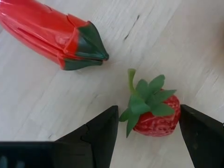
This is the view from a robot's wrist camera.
Q: how far to the strawberry @ 154,117 from the fingertips
A: Around 27 mm
